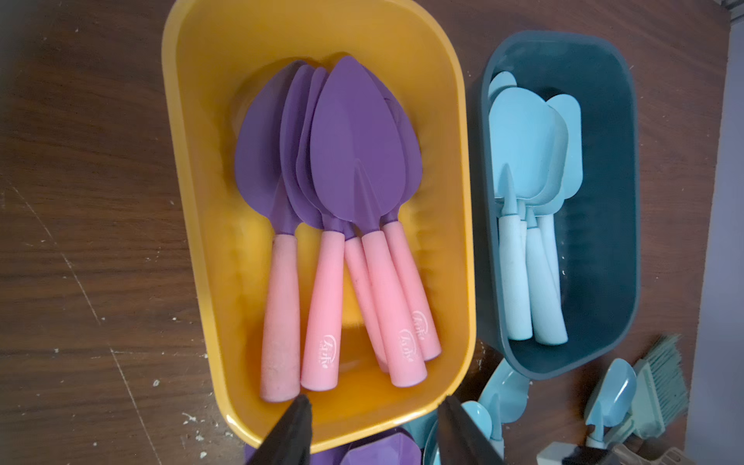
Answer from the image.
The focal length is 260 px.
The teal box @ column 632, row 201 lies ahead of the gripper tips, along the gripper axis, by 183mm.
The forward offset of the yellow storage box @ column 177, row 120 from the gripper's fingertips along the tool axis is 73mm.
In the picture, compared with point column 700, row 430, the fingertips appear higher.
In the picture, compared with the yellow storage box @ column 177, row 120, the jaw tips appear lower.
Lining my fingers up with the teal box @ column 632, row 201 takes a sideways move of 255mm right.
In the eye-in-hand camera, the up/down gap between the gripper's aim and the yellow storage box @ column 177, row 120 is 81mm up.
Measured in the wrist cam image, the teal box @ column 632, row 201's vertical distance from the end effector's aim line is 8mm up.
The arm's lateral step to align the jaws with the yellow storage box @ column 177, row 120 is 92mm left.
